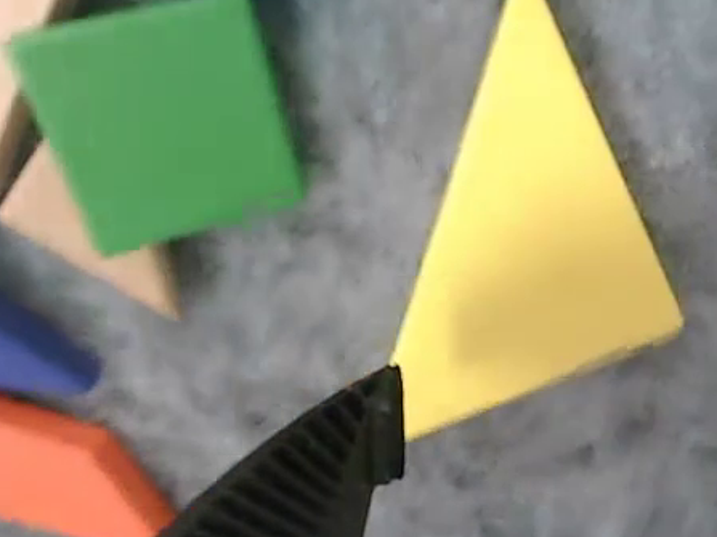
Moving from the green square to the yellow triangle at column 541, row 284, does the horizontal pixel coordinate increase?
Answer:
Yes
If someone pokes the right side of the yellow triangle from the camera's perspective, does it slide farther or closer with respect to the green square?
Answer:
Closer
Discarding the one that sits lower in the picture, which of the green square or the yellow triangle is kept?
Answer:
The green square
